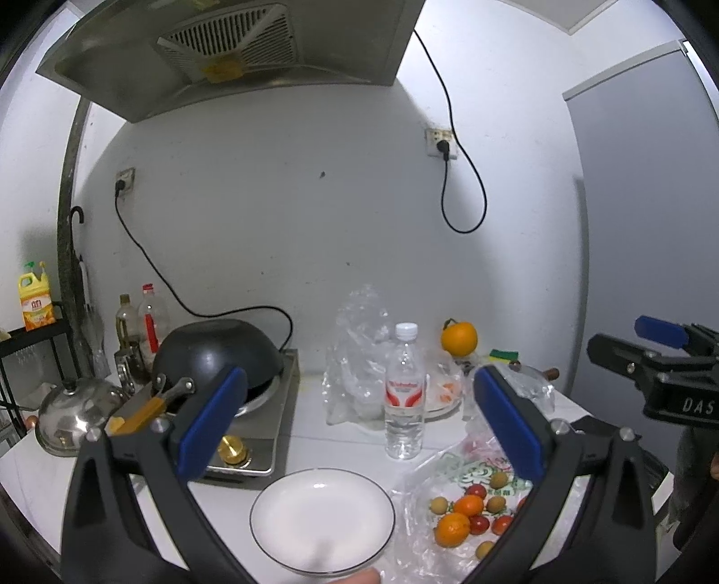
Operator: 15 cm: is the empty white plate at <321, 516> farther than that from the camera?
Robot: Yep
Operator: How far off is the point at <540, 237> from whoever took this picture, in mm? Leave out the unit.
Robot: 732
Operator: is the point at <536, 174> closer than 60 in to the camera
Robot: Yep
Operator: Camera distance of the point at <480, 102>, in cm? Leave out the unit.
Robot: 66.2
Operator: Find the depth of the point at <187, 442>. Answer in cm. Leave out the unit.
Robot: 6.2
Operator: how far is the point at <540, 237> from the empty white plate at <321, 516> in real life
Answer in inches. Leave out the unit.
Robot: 36.0
